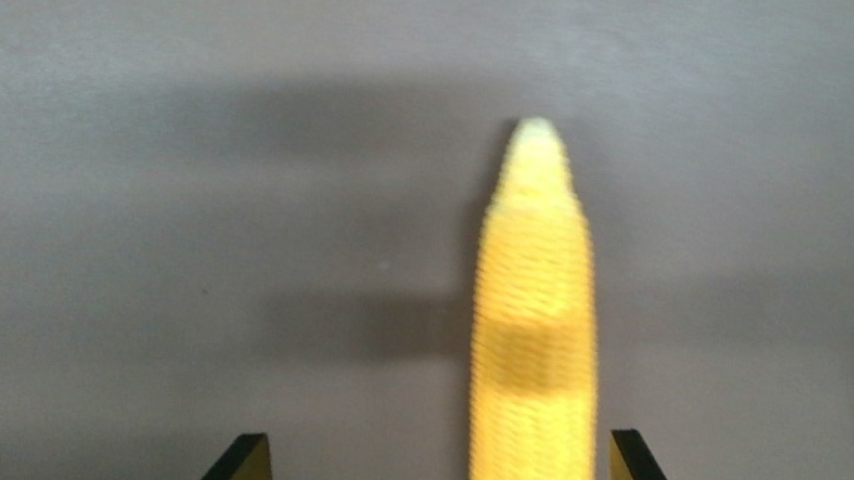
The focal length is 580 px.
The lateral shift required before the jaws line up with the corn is 0.03 meters to the right.
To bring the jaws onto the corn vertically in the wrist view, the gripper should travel 0.02 meters up.
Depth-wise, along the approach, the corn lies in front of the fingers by 0.04 meters.
